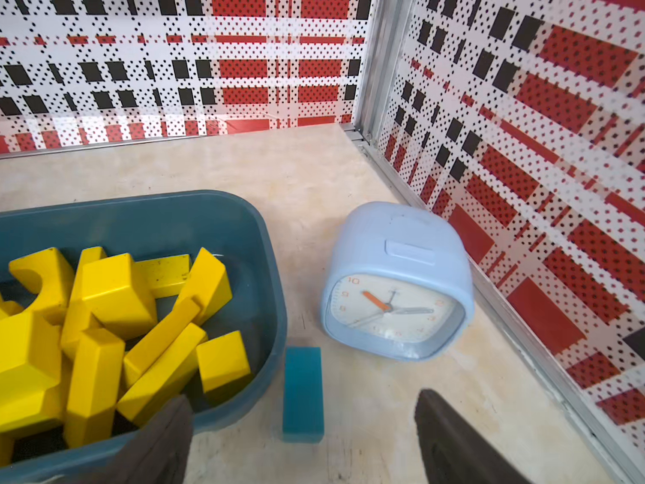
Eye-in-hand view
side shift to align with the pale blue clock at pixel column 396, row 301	0.06 meters right
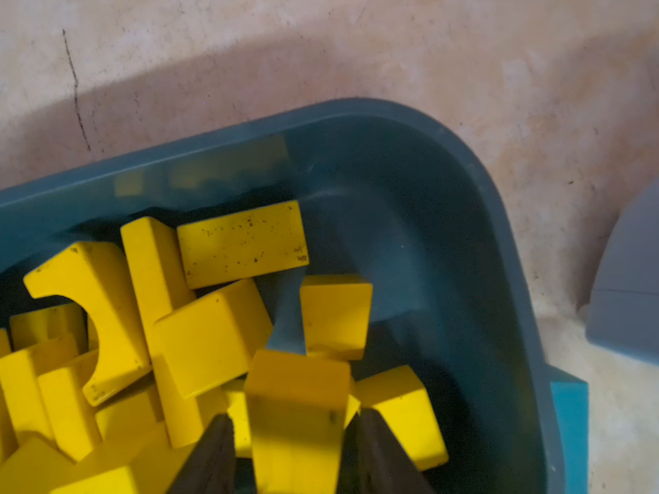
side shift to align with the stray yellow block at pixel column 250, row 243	0.02 meters left
